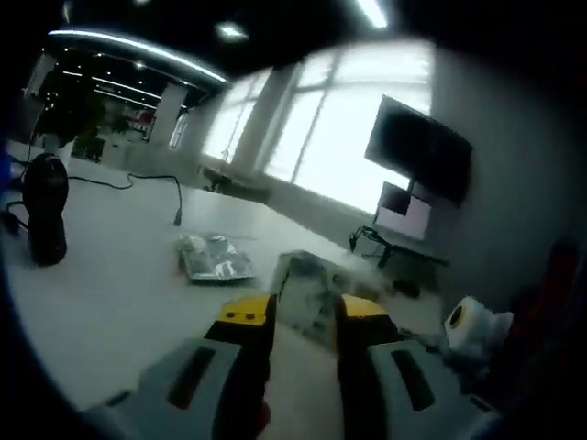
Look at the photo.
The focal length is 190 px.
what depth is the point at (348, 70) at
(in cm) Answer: about 160.1 cm
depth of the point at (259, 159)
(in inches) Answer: about 91.0 in
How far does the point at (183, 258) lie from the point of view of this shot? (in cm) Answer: about 31.4 cm
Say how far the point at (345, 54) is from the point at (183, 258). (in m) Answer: about 2.457 m
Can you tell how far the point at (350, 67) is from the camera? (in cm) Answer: about 158.6 cm
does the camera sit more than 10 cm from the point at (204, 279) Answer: yes
